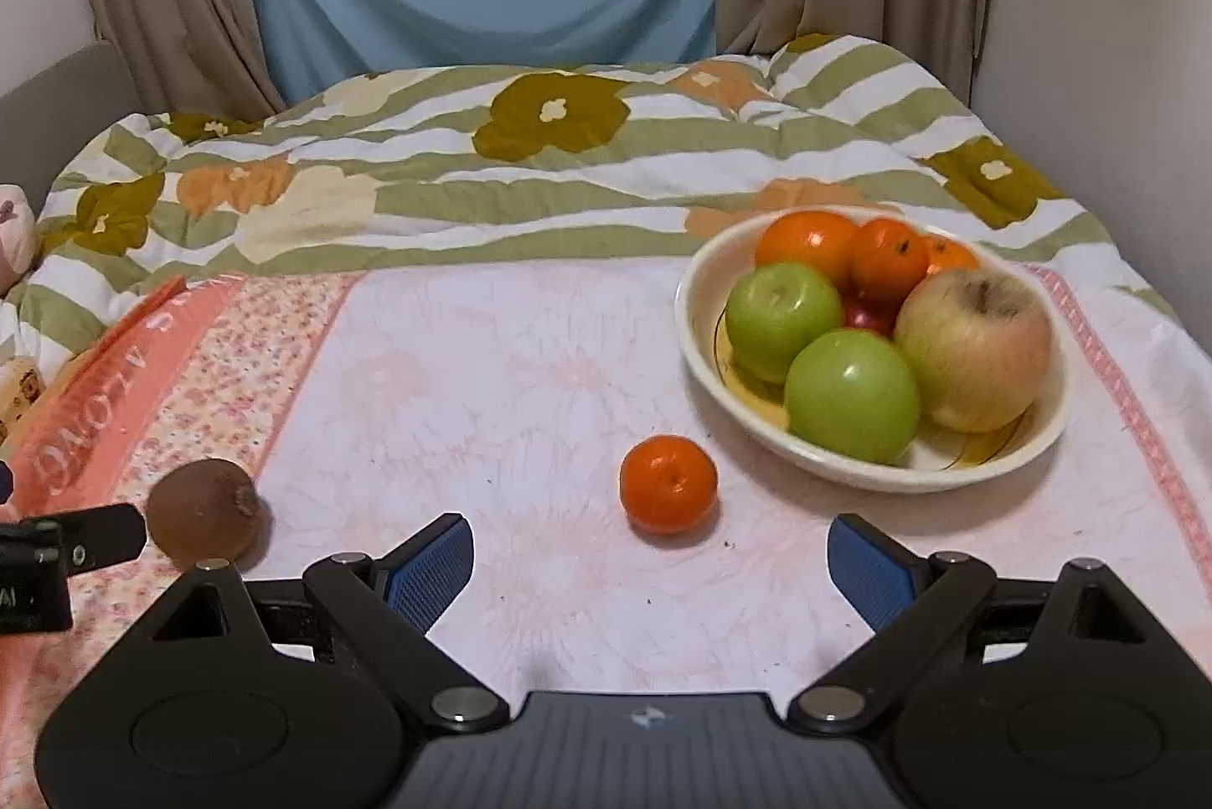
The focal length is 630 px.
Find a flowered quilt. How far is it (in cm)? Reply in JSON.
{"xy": [487, 169], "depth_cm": 84.6}
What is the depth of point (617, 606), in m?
0.217
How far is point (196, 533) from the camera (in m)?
0.207
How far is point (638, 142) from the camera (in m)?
0.830
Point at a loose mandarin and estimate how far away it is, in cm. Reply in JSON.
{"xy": [668, 484], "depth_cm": 22.4}
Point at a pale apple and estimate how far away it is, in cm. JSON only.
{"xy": [974, 351], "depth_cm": 21.9}
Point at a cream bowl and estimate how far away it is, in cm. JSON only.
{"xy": [868, 467], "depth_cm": 21.5}
